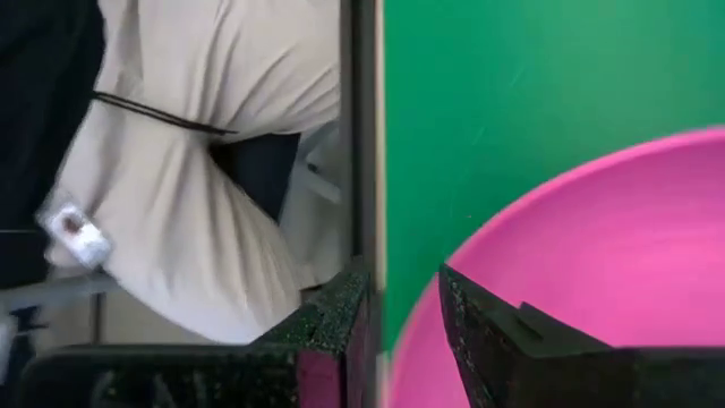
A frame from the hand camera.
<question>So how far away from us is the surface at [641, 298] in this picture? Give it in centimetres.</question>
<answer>Roughly 11.8 cm from the viewpoint.</answer>
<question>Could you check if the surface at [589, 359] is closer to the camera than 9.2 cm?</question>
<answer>yes</answer>
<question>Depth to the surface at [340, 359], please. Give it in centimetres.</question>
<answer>I'd estimate 5.8 cm.</answer>
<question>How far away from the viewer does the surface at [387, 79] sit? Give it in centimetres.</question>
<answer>About 16.0 cm.</answer>
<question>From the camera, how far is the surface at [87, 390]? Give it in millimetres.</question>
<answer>Looks like 37 mm.</answer>
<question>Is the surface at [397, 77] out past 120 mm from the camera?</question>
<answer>yes</answer>
